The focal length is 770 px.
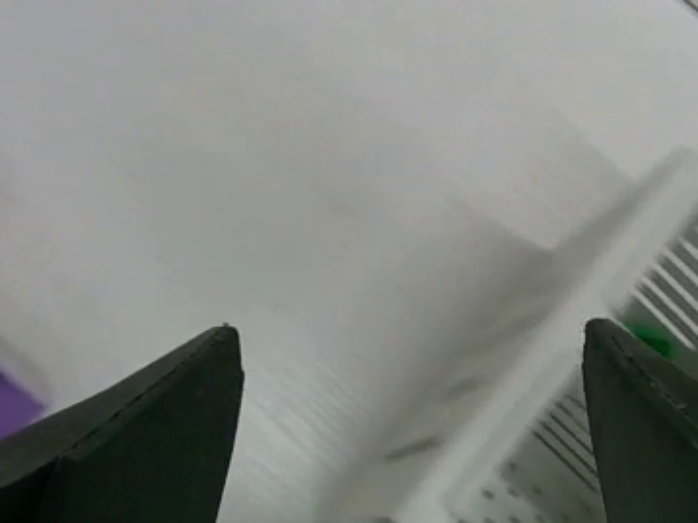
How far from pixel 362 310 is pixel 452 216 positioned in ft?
0.238

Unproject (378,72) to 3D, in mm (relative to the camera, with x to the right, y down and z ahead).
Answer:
(17, -105, 425)

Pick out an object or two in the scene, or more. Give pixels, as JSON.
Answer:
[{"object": "white bin", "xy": [485, 374]}]

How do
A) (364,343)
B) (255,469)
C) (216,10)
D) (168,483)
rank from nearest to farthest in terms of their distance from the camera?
(168,483), (255,469), (364,343), (216,10)

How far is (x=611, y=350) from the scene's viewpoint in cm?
12.3

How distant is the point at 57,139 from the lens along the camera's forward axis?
374 millimetres

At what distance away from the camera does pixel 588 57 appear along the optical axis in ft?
1.523

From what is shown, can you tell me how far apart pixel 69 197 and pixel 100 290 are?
4.7 centimetres

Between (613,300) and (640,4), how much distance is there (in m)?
0.310

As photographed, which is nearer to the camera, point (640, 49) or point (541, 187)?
point (541, 187)

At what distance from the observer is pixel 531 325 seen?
0.279 metres

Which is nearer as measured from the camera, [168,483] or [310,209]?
[168,483]

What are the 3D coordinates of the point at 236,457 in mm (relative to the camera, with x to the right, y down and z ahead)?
(-48, 86, 345)

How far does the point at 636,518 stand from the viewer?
10.8 centimetres

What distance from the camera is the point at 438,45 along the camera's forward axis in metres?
0.441

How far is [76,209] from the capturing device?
0.365m

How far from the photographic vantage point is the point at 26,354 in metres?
0.341

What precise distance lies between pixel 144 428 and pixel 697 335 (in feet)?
1.025
